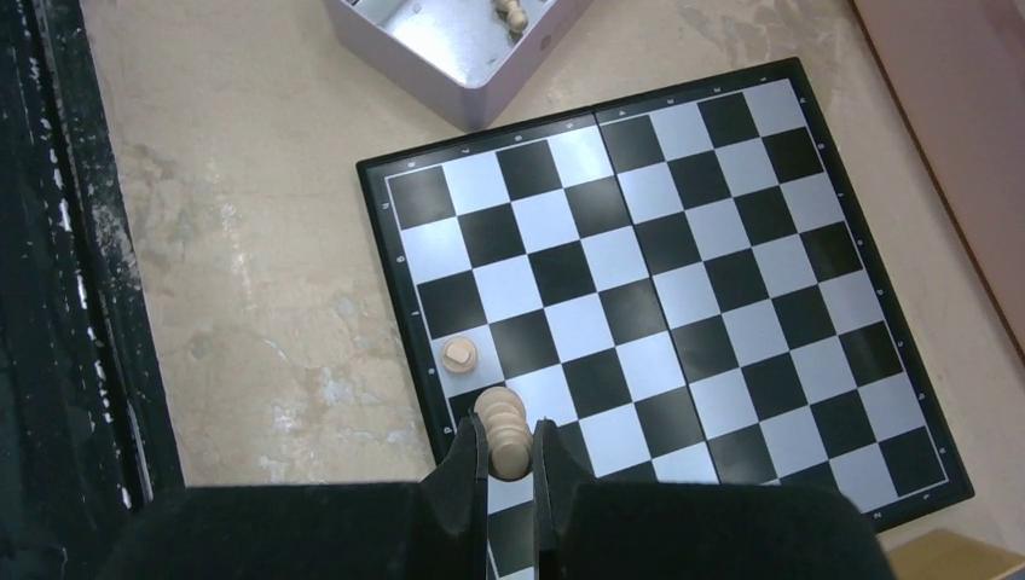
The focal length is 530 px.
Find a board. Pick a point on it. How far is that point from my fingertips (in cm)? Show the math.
Where the fingertips would meet: at (513, 426), depth ≈ 14.6 cm
Board: at (627, 238), depth ≈ 30.2 cm
Ahead = object depth − fingertip depth = 30.2 − 14.6 = 15.6 cm
Right of the fingertips ≈ 6.3 cm
Down from the fingertips ≈ -6.9 cm
Total distance = √(ahead² + right² + down²) = √(15.6² + 6.3² + (-6.9)²) = 18.2 cm
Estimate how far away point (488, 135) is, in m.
0.31
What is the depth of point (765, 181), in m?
0.32
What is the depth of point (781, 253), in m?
0.31
